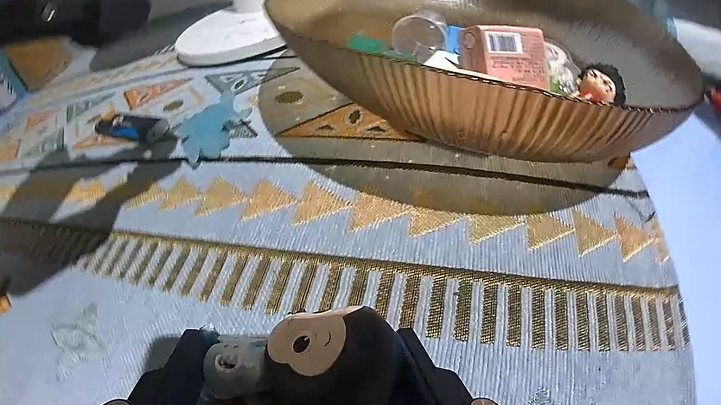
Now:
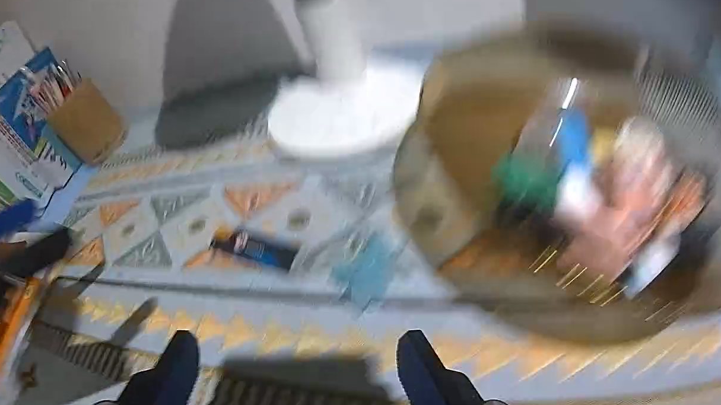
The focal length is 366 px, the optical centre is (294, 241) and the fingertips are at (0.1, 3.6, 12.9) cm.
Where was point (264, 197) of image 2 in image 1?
[153, 93]
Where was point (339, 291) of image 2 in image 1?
[181, 154]
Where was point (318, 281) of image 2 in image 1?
[167, 147]
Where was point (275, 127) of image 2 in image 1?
[181, 42]
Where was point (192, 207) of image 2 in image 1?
[95, 107]
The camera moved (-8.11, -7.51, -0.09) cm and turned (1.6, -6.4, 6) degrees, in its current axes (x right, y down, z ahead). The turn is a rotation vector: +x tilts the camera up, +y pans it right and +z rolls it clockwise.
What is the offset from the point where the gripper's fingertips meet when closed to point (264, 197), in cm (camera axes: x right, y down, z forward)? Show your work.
In image 1: (153, 93)
Lens distortion: too large to triangulate
Depth by eye: about 31.3 cm
Right of the camera = (x - centre x) * depth / focal length = (264 - 294) * 31.3 / 366 = -2.6 cm
Down from the camera = (y - centre y) * depth / focal length = (197 - 241) * 31.3 / 366 = -3.8 cm
From the fingertips = (right, down, depth) - fingertips = (-2.6, -3.8, 31.3) - (0.1, 3.6, 12.9) = (-2.7, -7.4, 18.4) cm
Would closing now pinch that exact spot? no
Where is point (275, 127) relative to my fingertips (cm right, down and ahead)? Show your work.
In image 1: (181, 42)
Lens distortion: too large to triangulate
Depth by eye: about 34.3 cm
Right of the camera: about -1.8 cm
Down from the camera: about -11.0 cm
From the fingertips = (right, down, depth) - fingertips = (-1.8, -11.0, 34.3) - (0.1, 3.6, 12.9) = (-1.9, -14.6, 21.4) cm
Would closing now pinch that exact spot? no
